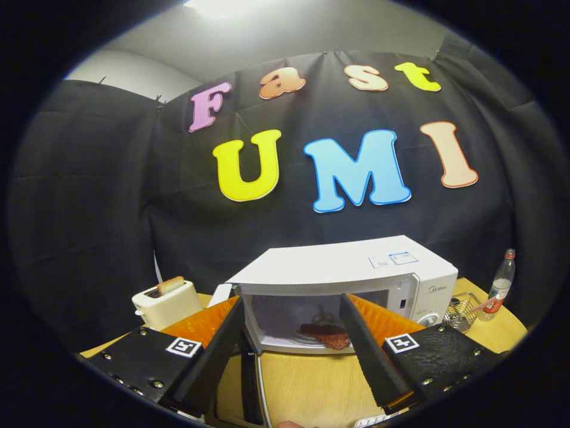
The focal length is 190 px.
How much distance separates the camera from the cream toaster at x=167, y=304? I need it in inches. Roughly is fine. Approximately 16 in.
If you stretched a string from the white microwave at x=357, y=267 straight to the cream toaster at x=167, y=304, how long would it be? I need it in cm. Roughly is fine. Approximately 49 cm.
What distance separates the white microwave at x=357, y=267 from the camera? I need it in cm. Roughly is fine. Approximately 29 cm.
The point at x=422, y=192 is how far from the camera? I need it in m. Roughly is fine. Approximately 0.53 m.
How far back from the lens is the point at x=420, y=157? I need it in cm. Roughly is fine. Approximately 53 cm.
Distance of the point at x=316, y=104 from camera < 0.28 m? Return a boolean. False
